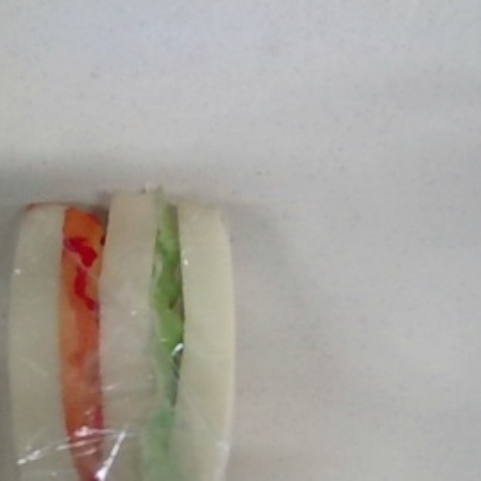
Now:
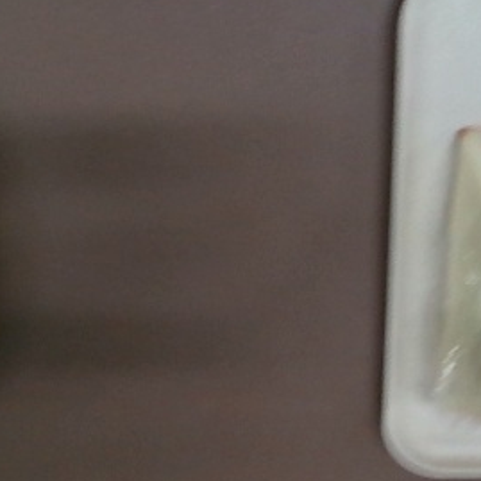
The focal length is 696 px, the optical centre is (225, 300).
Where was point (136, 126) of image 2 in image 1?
out of view
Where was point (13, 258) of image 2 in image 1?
out of view
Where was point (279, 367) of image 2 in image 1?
out of view
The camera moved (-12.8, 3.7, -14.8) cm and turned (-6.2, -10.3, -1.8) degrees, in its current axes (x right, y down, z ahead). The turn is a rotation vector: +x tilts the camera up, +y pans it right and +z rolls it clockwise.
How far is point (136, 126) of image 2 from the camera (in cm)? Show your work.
In image 1: out of view, so can't triangulate
Estimated depth ≈ 34.4 cm
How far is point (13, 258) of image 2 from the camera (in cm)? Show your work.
In image 1: out of view, so can't triangulate
Estimated depth ≈ 37.2 cm
